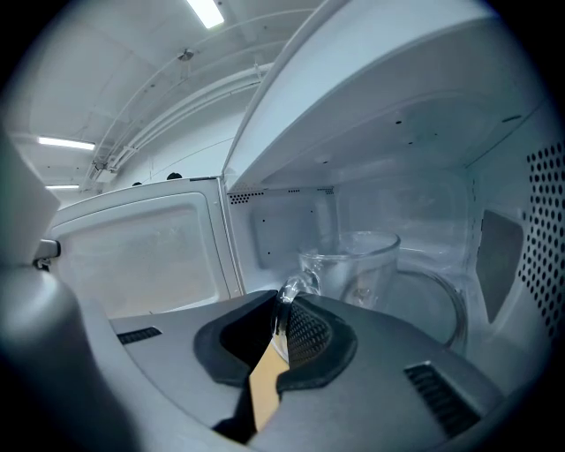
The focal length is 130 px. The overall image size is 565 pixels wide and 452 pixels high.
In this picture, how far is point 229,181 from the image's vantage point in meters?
0.168

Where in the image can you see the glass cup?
[362, 260]

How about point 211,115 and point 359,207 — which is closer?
point 359,207

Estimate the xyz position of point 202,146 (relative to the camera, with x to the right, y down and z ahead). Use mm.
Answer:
(-1299, -1281, 1895)

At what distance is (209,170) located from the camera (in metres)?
1.919

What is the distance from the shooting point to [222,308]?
0.232 feet

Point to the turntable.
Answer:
(441, 310)

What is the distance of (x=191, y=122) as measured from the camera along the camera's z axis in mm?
1861

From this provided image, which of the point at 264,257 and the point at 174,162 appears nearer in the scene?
the point at 264,257

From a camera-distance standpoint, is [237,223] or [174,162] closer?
[237,223]

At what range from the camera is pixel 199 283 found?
0.607 feet

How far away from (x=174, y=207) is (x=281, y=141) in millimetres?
183

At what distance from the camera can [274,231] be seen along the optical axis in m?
0.272

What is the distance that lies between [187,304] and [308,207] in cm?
30.5

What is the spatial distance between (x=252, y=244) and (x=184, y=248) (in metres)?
0.110

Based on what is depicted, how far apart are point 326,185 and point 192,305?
36.5 cm

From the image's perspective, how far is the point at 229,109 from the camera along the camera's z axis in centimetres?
175.0

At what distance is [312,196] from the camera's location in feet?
0.970

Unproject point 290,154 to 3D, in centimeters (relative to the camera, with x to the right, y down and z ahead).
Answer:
(0.8, -4.5, 8.5)
